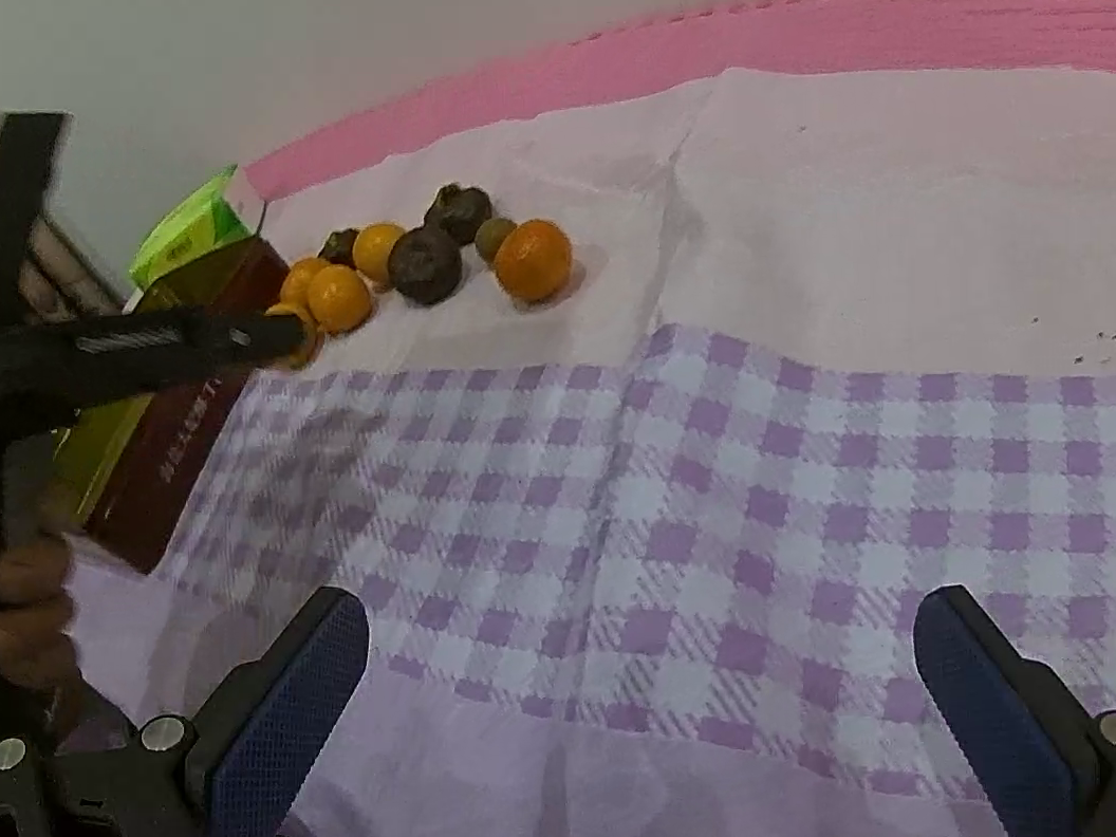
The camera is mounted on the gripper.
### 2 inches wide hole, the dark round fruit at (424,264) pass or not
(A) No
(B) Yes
B

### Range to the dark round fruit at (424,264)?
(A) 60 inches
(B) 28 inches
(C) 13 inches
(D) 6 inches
C

